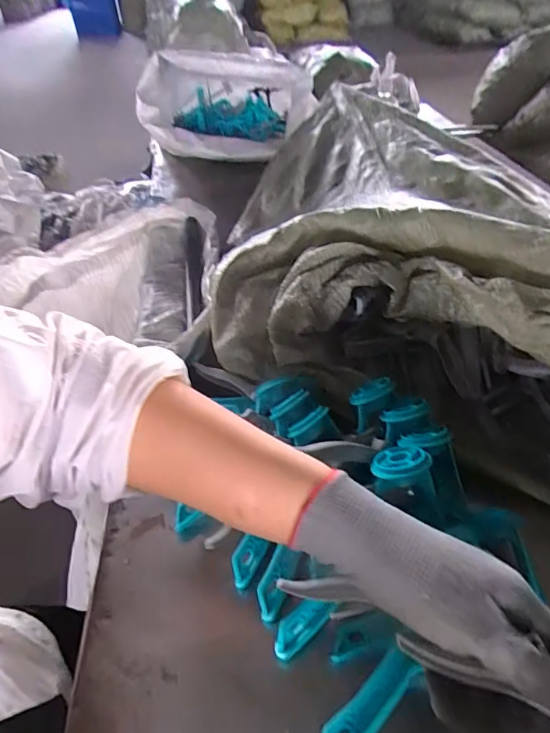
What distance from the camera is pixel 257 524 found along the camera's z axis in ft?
0.858

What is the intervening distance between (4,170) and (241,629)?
1376mm

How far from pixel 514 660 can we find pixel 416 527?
0.069 metres

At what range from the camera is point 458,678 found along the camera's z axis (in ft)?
0.791

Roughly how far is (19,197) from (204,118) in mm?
543

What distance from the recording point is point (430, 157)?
60.6 cm

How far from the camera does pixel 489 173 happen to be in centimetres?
58.4

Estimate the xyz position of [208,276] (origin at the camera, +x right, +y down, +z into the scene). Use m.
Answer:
(-0.094, -0.126, 0.617)

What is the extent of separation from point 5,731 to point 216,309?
38.3 centimetres

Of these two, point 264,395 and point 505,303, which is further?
point 264,395

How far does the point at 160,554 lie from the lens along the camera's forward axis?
0.393 m

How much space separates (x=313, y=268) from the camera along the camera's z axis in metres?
0.439

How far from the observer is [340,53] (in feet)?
7.614

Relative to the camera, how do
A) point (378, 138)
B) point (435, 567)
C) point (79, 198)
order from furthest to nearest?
point (79, 198)
point (378, 138)
point (435, 567)

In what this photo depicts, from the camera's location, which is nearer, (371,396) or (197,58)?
(371,396)

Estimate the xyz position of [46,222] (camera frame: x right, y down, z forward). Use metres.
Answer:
(-0.683, -0.432, 1.311)

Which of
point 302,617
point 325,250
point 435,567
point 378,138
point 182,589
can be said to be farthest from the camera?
point 378,138

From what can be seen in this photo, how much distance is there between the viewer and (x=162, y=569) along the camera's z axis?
0.390 meters

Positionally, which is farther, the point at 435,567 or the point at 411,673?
the point at 411,673

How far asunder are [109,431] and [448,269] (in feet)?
1.062

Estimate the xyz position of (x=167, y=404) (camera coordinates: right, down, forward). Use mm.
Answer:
(-67, 24, 273)

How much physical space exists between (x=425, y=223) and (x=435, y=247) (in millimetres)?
26

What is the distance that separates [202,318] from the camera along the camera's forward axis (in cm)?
56.2
